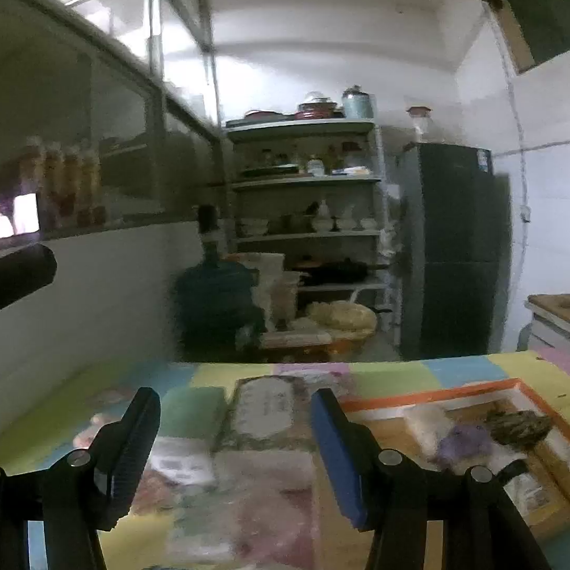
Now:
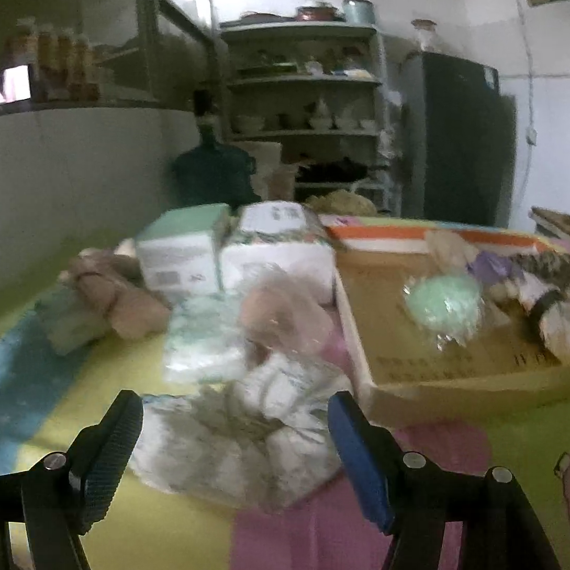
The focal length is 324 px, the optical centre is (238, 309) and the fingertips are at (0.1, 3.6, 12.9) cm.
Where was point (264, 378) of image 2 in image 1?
out of view
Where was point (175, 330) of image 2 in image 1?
[177, 520]
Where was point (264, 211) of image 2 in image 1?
[255, 400]
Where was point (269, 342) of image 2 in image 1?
[252, 542]
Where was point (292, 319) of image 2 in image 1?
[270, 526]
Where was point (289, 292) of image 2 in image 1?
[270, 503]
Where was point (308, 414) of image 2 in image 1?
out of view
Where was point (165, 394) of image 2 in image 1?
[170, 568]
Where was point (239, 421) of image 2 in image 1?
out of view
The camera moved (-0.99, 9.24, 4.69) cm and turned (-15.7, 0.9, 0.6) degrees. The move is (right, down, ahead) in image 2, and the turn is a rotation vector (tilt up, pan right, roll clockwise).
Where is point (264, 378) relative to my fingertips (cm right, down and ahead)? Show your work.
Same point in image 1: out of view, so can't triangulate
Depth ≈ 14.3 cm
Right of the camera = (x − centre x) × depth ÷ focal length = (264 − 238) × 14.3 ÷ 324 = 1.1 cm
Down from the camera = (y − centre y) × depth ÷ focal length = (378 − 309) × 14.3 ÷ 324 = 3.0 cm
From the fingertips = (right, down, depth) − fingertips = (1.1, 3.0, 14.3) − (0.1, 3.6, 12.9) = (1.0, -0.6, 1.4) cm
Would the fingertips close on that exact spot? maybe
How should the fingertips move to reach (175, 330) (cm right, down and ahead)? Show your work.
Same point in image 1: (177, 520)
Lens distortion: too large to triangulate
Depth ≈ 21.0 cm
Right of the camera = (x − centre x) × depth ÷ focal length = (175 − 238) × 21.0 ÷ 324 = -4.1 cm
Down from the camera = (y − centre y) × depth ÷ focal length = (330 − 309) × 21.0 ÷ 324 = 1.4 cm
From the fingertips = (right, down, depth) − fingertips = (-4.1, 1.4, 21.0) − (0.1, 3.6, 12.9) = (-4.2, -2.2, 8.1) cm
Would the fingertips close on that exact spot? no
